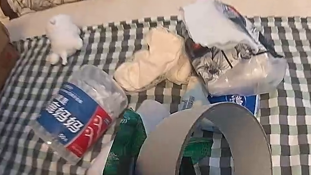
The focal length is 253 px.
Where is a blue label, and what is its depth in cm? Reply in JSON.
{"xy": [78, 120], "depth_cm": 21.9}
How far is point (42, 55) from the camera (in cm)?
36.3
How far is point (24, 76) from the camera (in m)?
0.35
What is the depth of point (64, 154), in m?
0.22
